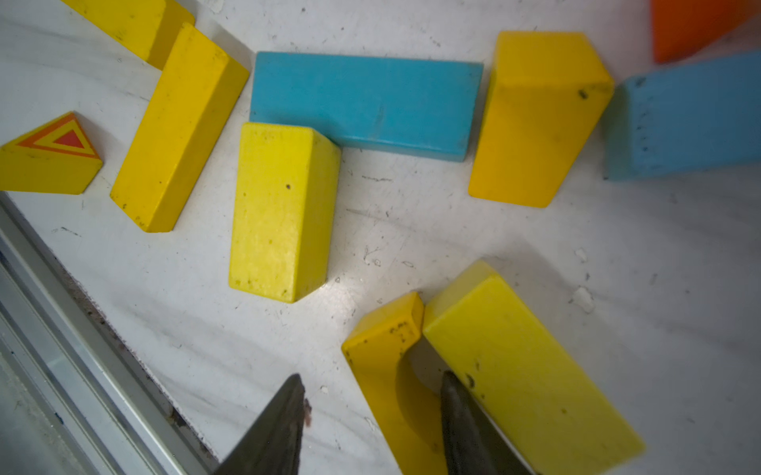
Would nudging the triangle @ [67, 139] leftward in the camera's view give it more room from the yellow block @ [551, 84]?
yes
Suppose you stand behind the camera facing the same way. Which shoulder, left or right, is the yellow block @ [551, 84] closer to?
right
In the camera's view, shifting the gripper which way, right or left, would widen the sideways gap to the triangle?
right
